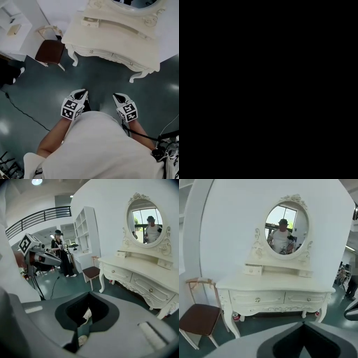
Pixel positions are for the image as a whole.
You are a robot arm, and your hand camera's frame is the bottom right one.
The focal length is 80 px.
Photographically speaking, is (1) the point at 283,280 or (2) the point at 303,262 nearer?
(1) the point at 283,280

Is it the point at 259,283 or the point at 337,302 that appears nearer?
the point at 259,283

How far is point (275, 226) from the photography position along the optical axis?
2.994 feet

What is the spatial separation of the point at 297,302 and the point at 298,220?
0.899m

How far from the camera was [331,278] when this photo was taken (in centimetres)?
106.0

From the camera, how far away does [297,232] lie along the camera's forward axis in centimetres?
91.7

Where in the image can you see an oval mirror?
(285, 228)

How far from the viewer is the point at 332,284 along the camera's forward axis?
108.7cm

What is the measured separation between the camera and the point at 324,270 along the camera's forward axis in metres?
1.014

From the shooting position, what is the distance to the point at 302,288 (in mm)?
612

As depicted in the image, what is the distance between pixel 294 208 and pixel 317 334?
1113mm

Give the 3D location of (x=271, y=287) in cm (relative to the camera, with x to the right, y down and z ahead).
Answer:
(1.6, 13.4, 60.5)

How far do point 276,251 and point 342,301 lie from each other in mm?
2131

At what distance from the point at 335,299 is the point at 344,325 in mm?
941

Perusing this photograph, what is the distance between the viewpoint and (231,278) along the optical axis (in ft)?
2.196

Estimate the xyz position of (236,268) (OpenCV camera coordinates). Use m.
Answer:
(-0.336, -0.005, 0.923)

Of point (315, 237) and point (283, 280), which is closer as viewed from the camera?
point (283, 280)

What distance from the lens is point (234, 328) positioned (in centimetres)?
70.3
